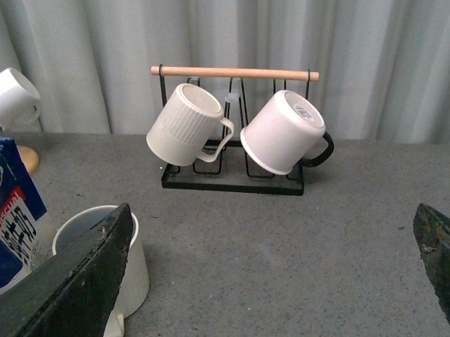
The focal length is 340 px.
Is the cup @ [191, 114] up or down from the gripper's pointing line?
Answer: down
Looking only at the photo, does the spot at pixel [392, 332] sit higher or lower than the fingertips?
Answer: lower
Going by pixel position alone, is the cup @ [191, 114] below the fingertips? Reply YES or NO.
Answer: NO
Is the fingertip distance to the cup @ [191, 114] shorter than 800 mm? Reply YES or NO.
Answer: YES
